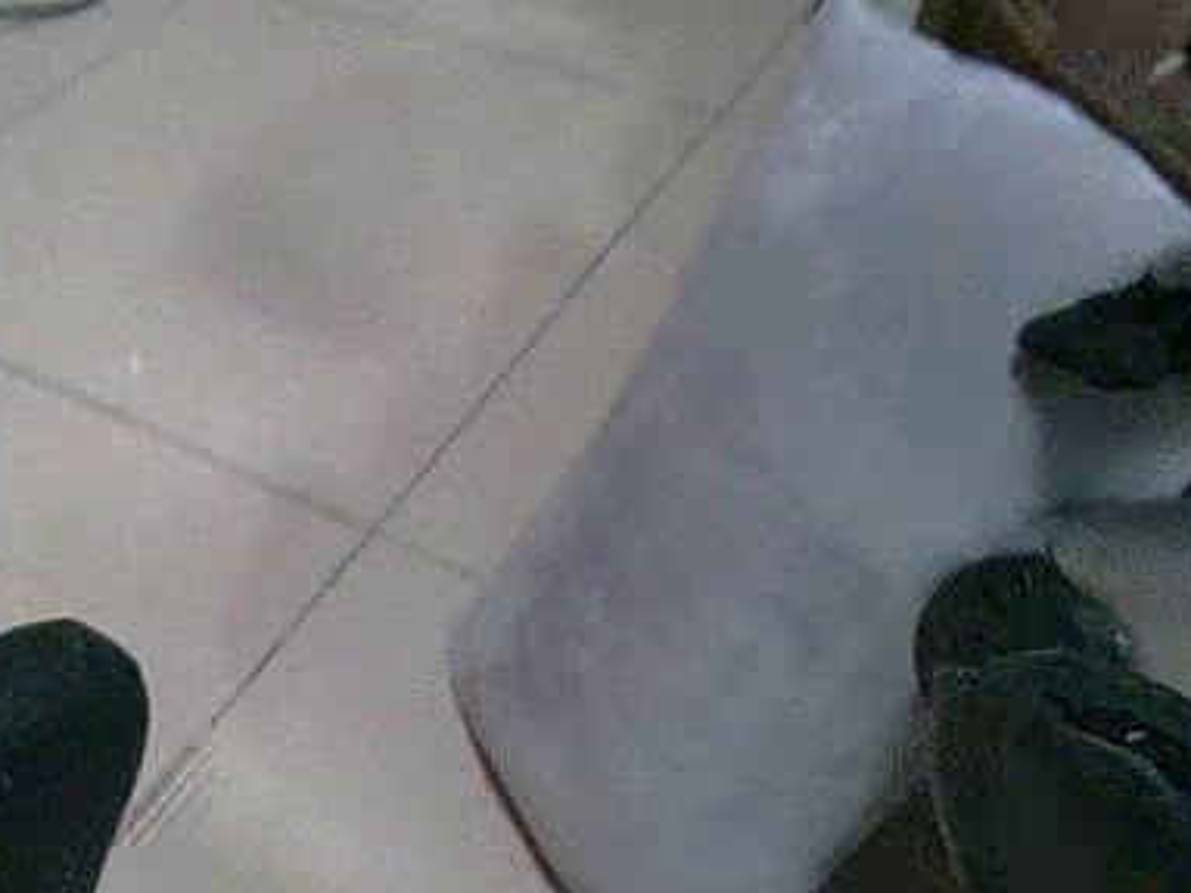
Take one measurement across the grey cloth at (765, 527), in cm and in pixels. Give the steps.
True size ≈ 39.2 cm
Opposite edges: (516, 806), (1113, 142)
Size in the image = √((1113 − 516)² + (806 − 142)²) = 893 px
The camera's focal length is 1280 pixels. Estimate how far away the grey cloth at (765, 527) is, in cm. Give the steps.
Distance = focal length × true size ÷ size in the image = 1280 × 39.2 ÷ 893 = 56.2 cm
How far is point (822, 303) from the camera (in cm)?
48.6
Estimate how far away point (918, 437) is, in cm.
45.9
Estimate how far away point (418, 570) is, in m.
0.81
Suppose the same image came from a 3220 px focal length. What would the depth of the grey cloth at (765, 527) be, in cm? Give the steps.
Distance = focal length × true size ÷ size in the image = 3220 × 39.2 ÷ 893 = 141.3 cm
